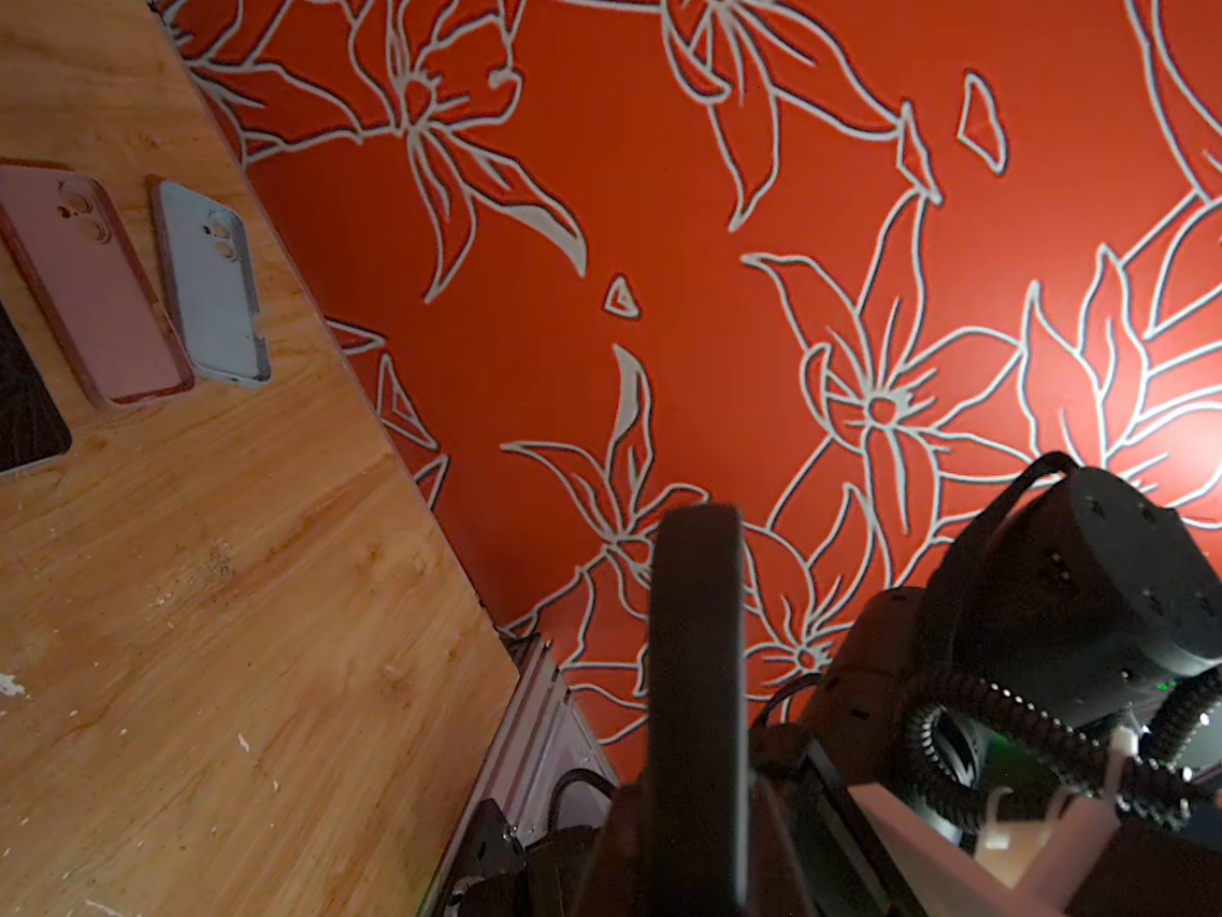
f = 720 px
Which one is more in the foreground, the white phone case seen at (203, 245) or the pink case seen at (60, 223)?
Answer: pink case
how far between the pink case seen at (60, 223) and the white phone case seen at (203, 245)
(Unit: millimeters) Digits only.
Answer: 109
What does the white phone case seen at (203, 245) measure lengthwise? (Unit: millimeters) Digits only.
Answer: 148
